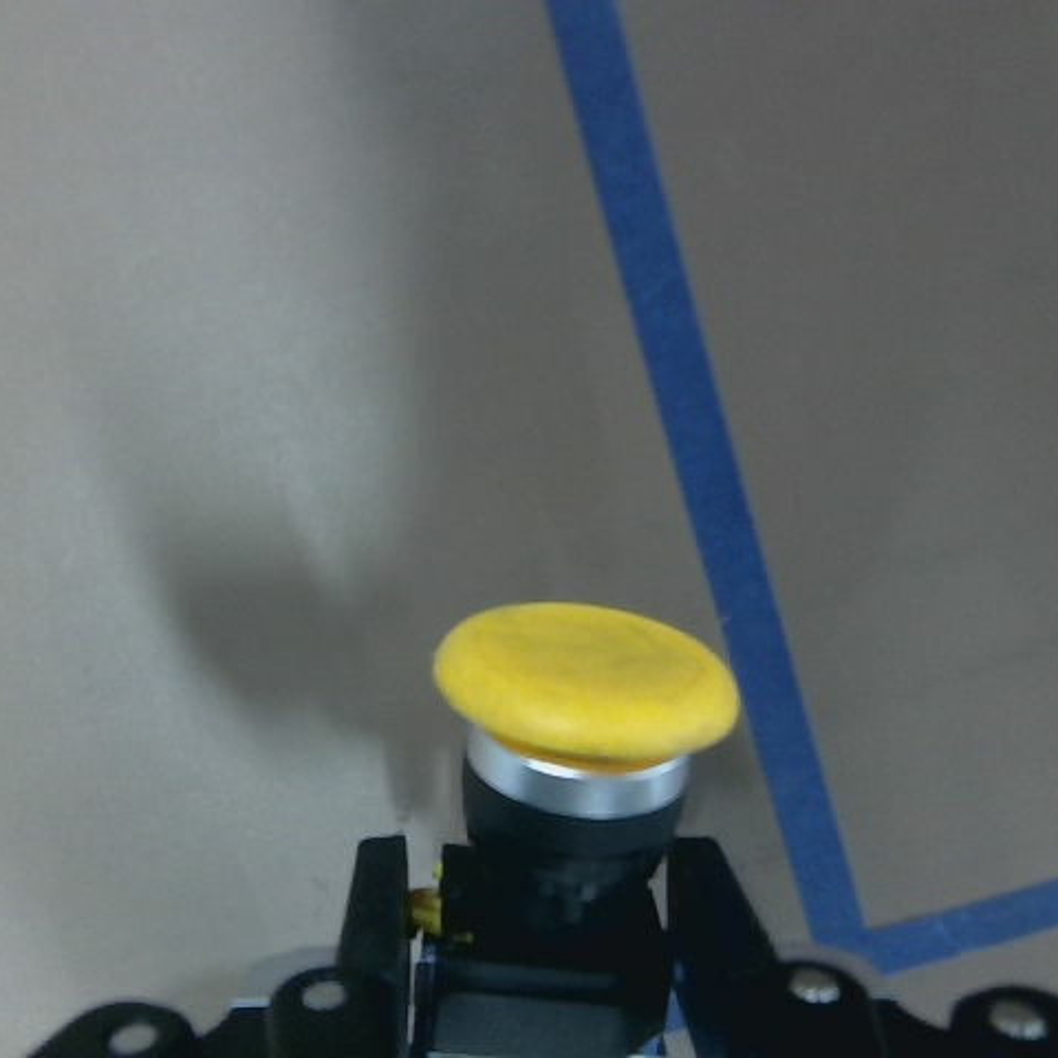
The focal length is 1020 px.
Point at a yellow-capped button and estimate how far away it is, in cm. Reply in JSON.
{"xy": [598, 688], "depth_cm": 13.0}
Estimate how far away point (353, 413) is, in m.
0.17
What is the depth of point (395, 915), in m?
0.13
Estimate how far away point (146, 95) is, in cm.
15.8
